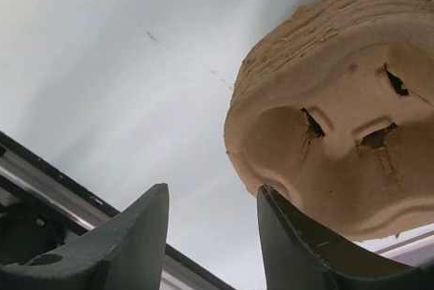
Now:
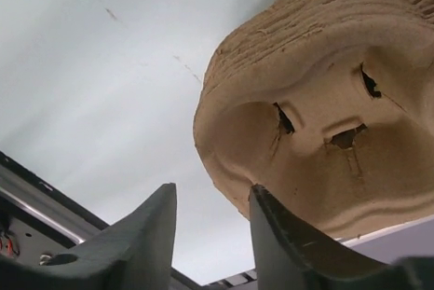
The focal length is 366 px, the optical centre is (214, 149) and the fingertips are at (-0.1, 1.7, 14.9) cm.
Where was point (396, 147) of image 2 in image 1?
[429, 144]
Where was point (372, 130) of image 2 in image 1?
[404, 128]
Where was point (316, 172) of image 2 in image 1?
[349, 174]
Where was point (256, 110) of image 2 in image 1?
[284, 116]
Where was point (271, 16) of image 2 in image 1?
[292, 25]
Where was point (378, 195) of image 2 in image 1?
[413, 192]
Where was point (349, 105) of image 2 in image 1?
[377, 105]
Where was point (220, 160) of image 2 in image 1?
[252, 166]
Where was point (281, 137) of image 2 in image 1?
[311, 141]
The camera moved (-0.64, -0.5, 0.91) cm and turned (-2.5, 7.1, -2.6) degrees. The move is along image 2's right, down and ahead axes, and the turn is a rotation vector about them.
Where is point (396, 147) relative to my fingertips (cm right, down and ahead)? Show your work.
Match in image 1: (429, 144)
Lens distortion: small
Without the rotation = (429, 144) rotated by (2.5, -7.1, 2.6) degrees = (372, 137)
Disparity in x = 372 − 396 = -24 px
Pixels from centre = 372 − 214 = 158 px
Depth = (focal length × move right − pixels from centre × move ahead) / disparity = (366 × (-0.64) − 158 × 0.91) / (-24) = (-234.24 − 143.78) / (-24) = -378.02 / (-24) = 15.8 cm
Right of the camera = (x − centre x) × depth / focal length = (396 − 214) × 15.8 / 366 = 7.9 cm
Down from the camera = (y − centre y) × depth / focal length = (147 − 149) × 15.8 / 366 = -0.1 cm
From the fingertips = (right, down, depth) − fingertips = (7.9, -0.1, 15.8) − (-0.1, 1.7, 14.9) = (8.0, -1.8, 0.9) cm
Would closing now pinch that exact spot? no
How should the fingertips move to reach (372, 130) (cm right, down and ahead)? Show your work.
Match in image 1: (404, 128)
Lens distortion: small
Without the rotation = (404, 128) rotated by (2.5, -7.1, 2.6) degrees = (351, 121)
Disparity in x = 351 − 372 = -21 px
Pixels from centre = 351 − 214 = 137 px
Depth = (focal length × move right − pixels from centre × move ahead) / disparity = (366 × (-0.64) − 137 × 0.91) / (-21) = (-234.24 − 124.67) / (-21) = -358.91 / (-21) = 17.1 cm
Right of the camera = (x − centre x) × depth / focal length = (372 − 214) × 17.1 / 366 = 7.4 cm
Down from the camera = (y − centre y) × depth / focal length = (130 − 149) × 17.1 / 366 = -0.9 cm
From the fingertips = (right, down, depth) − fingertips = (7.4, -0.9, 17.1) − (-0.1, 1.7, 14.9) = (7.5, -2.6, 2.2) cm
Would closing now pinch that exact spot? no
